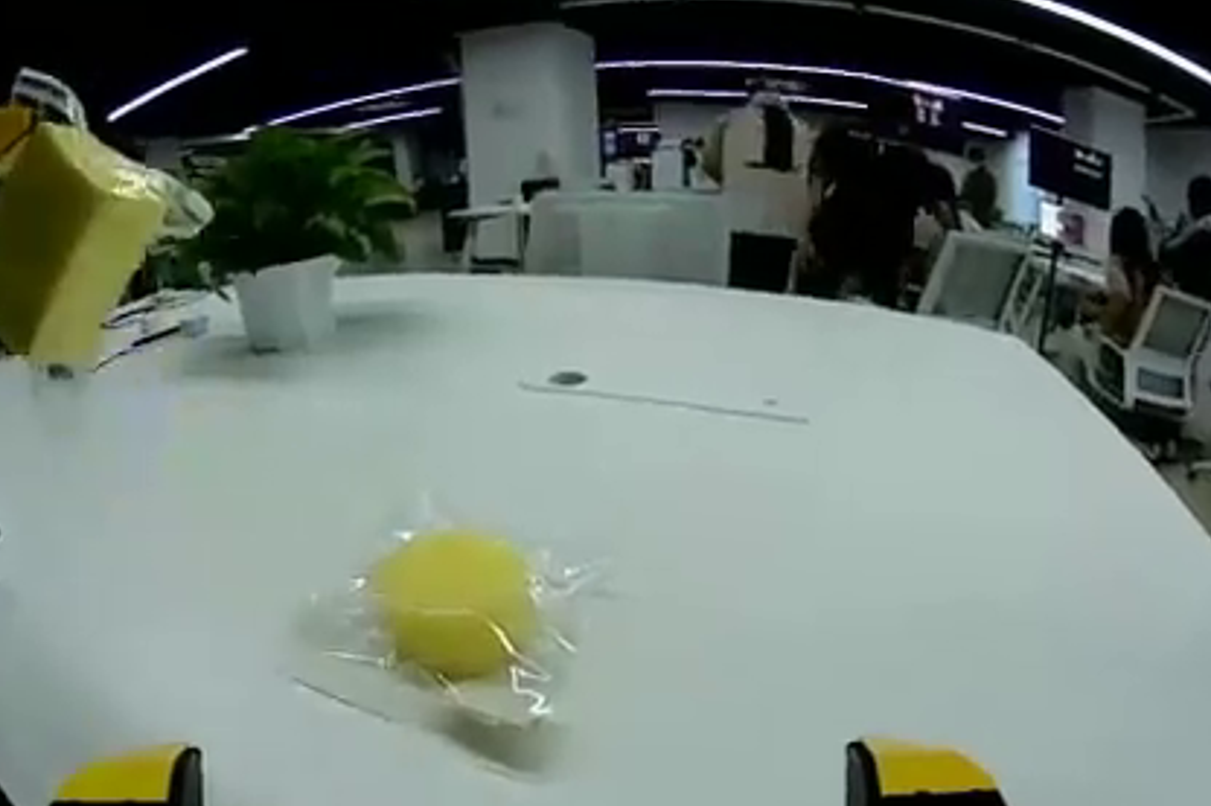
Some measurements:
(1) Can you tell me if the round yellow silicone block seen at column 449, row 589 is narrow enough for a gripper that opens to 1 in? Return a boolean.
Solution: false
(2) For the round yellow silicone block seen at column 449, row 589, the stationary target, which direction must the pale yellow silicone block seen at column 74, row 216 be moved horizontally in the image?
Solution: right
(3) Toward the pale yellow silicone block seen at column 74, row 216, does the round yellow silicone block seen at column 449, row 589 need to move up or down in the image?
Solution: up
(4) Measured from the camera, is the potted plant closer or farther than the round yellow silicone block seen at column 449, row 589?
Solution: farther
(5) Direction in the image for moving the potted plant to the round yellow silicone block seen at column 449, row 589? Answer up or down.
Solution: down
